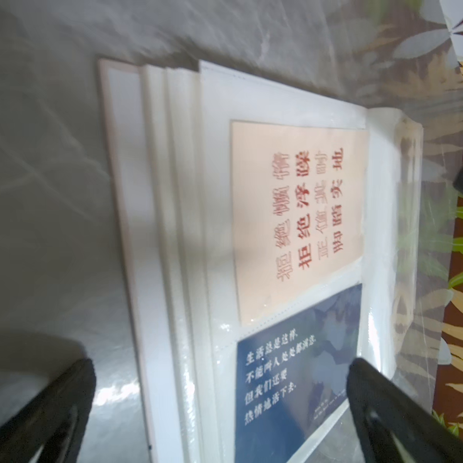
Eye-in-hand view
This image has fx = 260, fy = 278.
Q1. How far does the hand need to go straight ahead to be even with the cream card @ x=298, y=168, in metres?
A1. 0.10

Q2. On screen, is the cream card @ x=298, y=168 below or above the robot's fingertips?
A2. above

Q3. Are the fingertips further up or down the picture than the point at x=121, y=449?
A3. up

